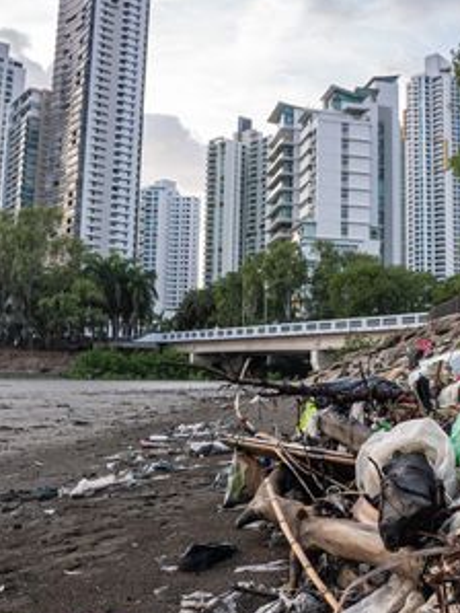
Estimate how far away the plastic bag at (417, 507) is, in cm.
237.7
